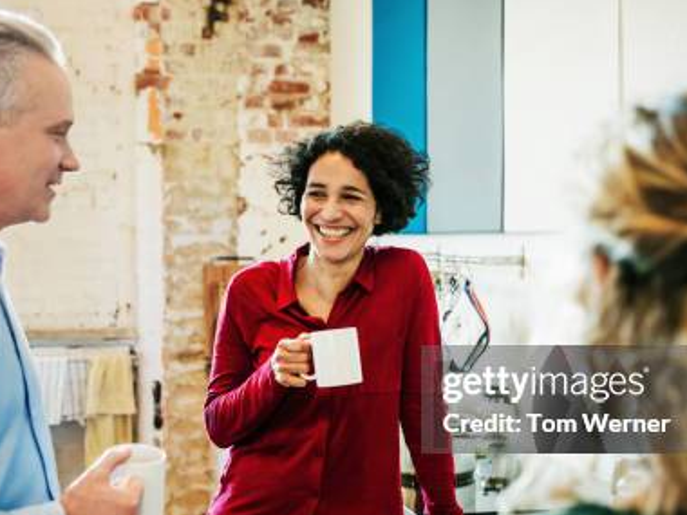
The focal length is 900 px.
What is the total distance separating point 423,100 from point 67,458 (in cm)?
223

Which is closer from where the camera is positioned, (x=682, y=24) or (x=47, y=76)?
(x=47, y=76)

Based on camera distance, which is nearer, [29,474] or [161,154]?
[29,474]

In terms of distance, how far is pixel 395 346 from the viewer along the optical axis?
1.79 m

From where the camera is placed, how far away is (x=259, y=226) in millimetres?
3976

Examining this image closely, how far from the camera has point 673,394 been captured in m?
0.68

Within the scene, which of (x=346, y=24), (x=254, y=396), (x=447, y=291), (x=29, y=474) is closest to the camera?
(x=29, y=474)

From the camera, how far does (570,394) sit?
5.02ft

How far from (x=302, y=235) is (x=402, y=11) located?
124 cm

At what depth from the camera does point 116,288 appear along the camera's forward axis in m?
3.90

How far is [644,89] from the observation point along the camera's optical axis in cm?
184

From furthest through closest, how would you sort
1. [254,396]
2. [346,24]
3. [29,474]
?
[346,24]
[254,396]
[29,474]

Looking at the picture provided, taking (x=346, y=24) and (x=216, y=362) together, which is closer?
(x=216, y=362)

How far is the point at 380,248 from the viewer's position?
75.3 inches

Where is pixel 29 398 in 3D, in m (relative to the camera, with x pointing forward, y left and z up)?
(1.29, 0.46, -0.21)

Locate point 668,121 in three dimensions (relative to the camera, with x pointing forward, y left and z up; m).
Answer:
(0.67, -0.24, 0.10)

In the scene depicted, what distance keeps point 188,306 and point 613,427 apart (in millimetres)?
2856

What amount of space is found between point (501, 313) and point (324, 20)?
1976 millimetres

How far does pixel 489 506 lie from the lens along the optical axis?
2.17 meters

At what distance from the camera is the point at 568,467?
844 millimetres

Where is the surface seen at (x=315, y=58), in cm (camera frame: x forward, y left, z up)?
(403, 13, 89)

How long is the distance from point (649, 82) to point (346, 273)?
0.72 meters

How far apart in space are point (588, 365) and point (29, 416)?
829 millimetres
